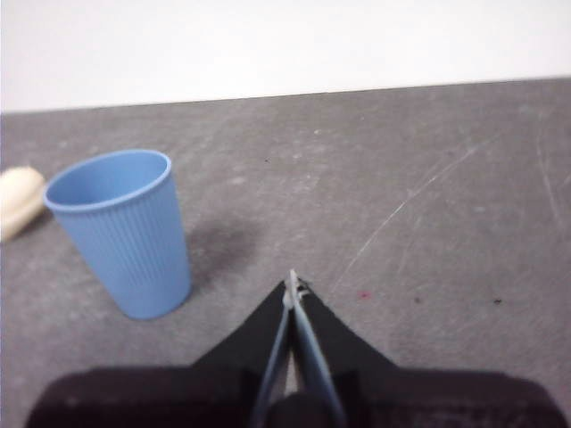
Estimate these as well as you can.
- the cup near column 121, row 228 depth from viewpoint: 24.6cm.
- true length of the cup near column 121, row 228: 12.3cm.
